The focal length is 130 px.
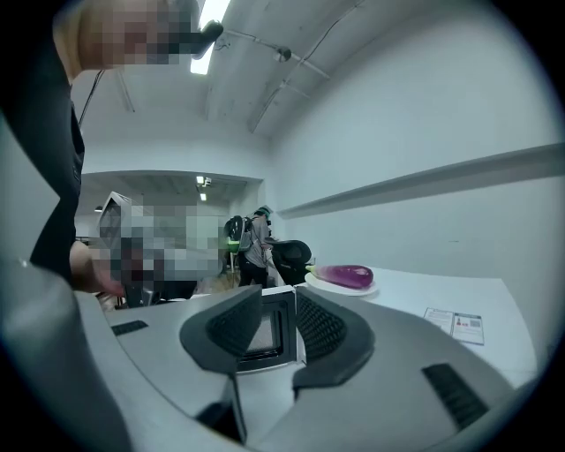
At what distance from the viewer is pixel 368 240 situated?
3.789 feet

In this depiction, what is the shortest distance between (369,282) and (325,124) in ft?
5.811

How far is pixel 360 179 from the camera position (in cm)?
107.8

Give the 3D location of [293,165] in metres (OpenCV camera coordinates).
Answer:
(0.200, -0.899, 1.991)

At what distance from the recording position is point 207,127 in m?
2.027

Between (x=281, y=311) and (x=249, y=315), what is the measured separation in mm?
249

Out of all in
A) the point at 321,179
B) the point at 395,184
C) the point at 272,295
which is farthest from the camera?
the point at 321,179

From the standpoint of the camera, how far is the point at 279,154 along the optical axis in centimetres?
235.7

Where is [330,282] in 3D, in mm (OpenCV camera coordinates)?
(115, 137, 284)

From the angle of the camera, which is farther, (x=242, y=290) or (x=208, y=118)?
(x=208, y=118)

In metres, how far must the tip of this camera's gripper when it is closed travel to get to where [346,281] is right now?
0.214

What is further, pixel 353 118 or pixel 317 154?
pixel 317 154

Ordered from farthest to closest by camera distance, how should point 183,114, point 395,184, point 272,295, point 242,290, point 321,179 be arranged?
1. point 183,114
2. point 321,179
3. point 395,184
4. point 272,295
5. point 242,290

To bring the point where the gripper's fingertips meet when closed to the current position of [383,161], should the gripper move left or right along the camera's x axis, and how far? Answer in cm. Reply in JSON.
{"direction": "right", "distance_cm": 84.3}

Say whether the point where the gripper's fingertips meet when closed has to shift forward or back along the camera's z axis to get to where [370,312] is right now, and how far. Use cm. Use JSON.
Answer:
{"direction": "back", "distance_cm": 4.9}

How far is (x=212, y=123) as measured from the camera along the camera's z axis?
2.059 meters

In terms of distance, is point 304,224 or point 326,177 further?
point 304,224

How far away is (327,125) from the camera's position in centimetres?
133.9

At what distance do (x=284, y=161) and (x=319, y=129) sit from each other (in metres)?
0.867

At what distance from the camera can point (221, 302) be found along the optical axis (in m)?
0.070

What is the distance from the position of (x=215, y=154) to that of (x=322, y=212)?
2.119 metres

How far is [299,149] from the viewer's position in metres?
1.825

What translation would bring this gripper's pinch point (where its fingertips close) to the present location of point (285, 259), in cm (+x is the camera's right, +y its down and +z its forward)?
(3.7, 17.5, 69.6)

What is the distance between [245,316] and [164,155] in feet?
9.232

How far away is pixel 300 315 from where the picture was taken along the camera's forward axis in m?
0.096

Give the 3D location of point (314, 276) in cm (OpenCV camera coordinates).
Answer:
(8.7, 13.9, 32.4)

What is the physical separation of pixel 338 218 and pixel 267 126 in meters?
2.275
